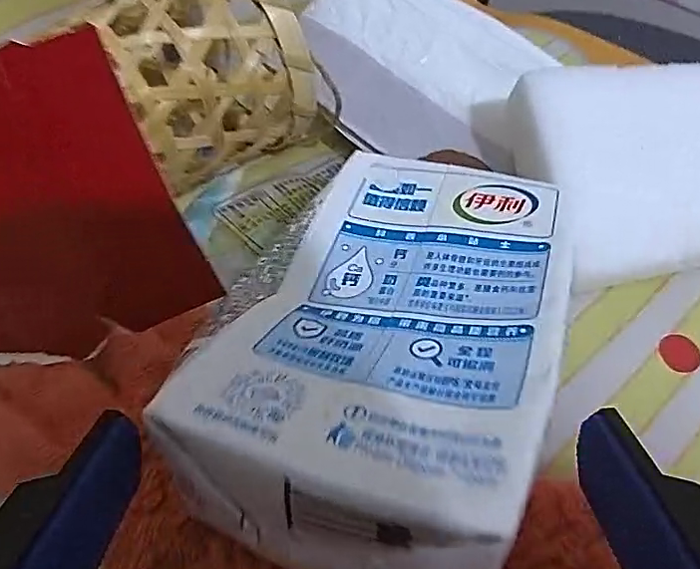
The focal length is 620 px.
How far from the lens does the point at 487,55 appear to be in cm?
21.9

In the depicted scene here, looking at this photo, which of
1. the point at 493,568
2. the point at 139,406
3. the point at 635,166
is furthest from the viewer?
the point at 635,166

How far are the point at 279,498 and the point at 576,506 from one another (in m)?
0.06

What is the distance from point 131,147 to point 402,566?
0.10 metres

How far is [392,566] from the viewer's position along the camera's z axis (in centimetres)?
9.7

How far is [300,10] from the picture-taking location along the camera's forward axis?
11.44 inches

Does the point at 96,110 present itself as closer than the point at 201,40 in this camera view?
Yes

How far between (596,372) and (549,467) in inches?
1.43

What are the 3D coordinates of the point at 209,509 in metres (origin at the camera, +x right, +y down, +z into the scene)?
(-0.027, 0.044, 0.113)

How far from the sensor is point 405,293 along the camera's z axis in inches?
4.90

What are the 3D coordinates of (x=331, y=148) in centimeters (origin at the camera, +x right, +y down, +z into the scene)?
(-0.7, -5.4, 24.3)

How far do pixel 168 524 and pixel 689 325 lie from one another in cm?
16.5

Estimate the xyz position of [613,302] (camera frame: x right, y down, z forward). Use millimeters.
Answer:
(86, 6, 187)

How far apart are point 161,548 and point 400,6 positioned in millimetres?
211

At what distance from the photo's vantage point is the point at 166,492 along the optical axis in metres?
0.13

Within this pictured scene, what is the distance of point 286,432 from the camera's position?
0.10 m

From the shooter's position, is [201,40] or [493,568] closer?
[493,568]

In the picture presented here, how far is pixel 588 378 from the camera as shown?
0.17m

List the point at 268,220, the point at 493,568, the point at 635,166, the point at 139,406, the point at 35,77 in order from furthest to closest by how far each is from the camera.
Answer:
1. the point at 268,220
2. the point at 635,166
3. the point at 139,406
4. the point at 35,77
5. the point at 493,568

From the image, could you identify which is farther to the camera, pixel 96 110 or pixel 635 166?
pixel 635 166

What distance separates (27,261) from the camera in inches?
5.70

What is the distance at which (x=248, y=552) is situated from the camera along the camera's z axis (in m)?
0.12
